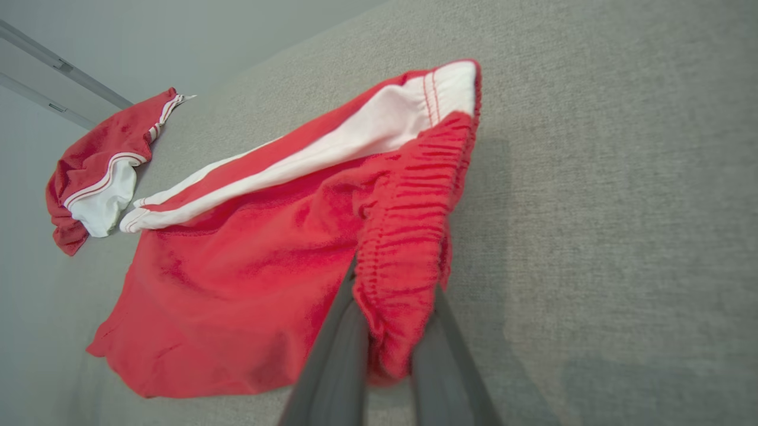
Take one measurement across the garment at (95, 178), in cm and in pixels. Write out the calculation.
True size ~ 24.7 cm
Edge pixels: (56, 243), (142, 102)
Size in pixels = sqrt((142 - 56)**2 + (243 - 102)**2) = 165 px
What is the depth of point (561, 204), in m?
0.11
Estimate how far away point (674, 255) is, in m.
0.09
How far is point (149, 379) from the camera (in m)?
0.16
